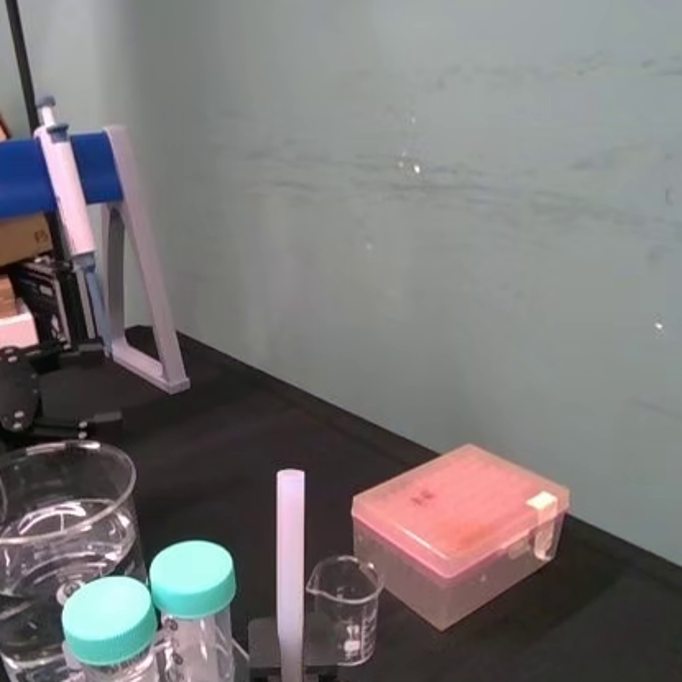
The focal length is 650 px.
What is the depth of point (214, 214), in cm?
123.1
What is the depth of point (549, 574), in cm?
42.1
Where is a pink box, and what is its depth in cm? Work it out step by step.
Location: (459, 528)
Edges: (424, 464), (504, 588)
Span in the image = √((504 - 424)² + (588 - 464)²) = 148 px
Actual span ≈ 9.4 cm
Depth = focal length · actual span / span in the image = 650 · 9.4 / 148 = 41.3 cm
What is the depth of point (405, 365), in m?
0.949
